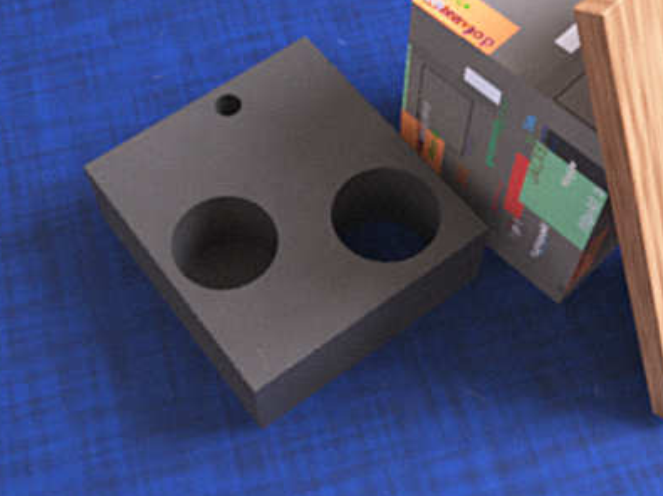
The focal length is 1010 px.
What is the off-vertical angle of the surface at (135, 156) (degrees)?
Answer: 90°
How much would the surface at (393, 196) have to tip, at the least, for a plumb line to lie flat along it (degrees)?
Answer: 0°
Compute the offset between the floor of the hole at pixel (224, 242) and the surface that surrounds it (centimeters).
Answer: 4 cm
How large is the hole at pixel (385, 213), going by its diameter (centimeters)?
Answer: 4 cm
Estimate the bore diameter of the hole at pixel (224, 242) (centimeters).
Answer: 4 cm
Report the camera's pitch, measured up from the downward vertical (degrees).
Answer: 28°
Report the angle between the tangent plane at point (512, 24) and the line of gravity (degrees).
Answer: 90°
